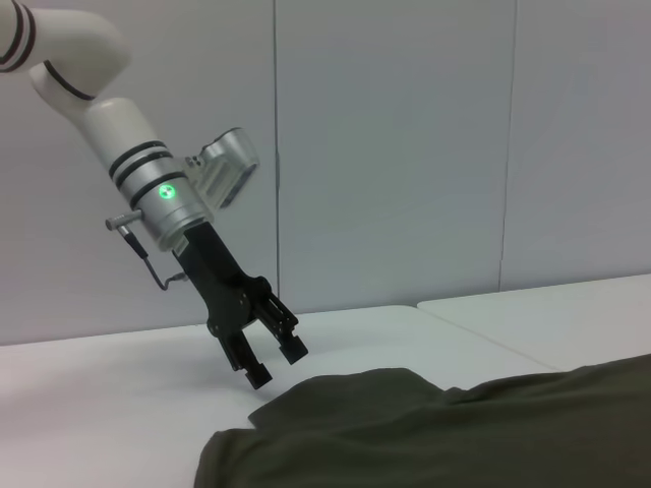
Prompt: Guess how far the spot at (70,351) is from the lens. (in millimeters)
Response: 713 millimeters or so.

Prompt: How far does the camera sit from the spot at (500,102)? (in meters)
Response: 0.982 meters, roughly.

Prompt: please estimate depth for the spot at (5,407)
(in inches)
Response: The camera is 22.1 inches from the spot at (5,407).

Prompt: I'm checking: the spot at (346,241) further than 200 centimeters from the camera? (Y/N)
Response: N

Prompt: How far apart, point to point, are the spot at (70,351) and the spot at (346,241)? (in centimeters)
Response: Estimated: 39.7 centimeters.

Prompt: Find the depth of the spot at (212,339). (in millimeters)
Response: 766 millimeters, roughly.

